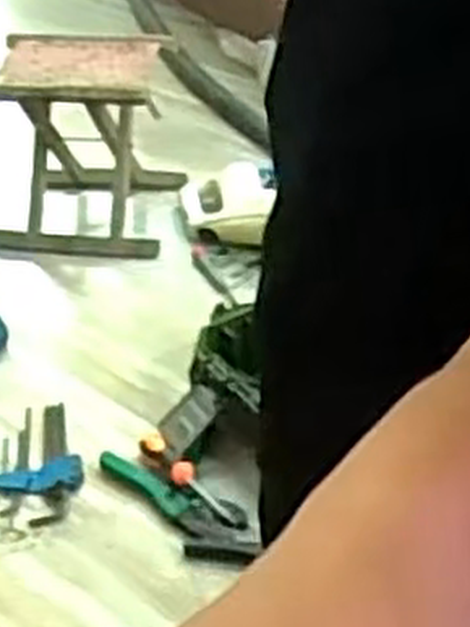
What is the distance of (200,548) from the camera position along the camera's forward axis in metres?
1.36

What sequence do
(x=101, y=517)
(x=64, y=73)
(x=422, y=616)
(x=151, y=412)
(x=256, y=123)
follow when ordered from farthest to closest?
(x=256, y=123) > (x=64, y=73) > (x=151, y=412) > (x=101, y=517) > (x=422, y=616)

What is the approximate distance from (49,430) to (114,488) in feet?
0.55

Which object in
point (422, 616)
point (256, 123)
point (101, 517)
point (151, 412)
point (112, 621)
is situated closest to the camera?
point (422, 616)

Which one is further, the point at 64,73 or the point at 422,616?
the point at 64,73

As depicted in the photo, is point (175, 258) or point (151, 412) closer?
point (151, 412)

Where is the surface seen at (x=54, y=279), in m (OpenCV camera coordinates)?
(-0.293, -0.055, 1.897)

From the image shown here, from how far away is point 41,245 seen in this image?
194.3 centimetres

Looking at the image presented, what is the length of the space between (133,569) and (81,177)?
36.04 inches

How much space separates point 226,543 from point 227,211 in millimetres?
721

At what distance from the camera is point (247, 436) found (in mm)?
1454

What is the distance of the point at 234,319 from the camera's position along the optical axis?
5.089 ft

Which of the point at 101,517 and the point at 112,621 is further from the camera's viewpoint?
the point at 101,517

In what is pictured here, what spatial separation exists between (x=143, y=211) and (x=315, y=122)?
142.6 cm

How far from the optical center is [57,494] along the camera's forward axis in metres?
1.46

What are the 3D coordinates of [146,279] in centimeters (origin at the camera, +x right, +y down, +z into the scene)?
(-14.2, -5.5, 187.5)

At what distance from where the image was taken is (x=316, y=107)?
1.965ft

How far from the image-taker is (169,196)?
6.701 ft

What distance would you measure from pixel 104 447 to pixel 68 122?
64.5 centimetres

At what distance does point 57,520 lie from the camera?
56.27 inches

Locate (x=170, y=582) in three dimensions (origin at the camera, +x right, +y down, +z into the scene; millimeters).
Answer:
(-73, 303, 1340)

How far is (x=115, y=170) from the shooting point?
205.5 centimetres

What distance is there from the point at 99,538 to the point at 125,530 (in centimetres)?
3.2
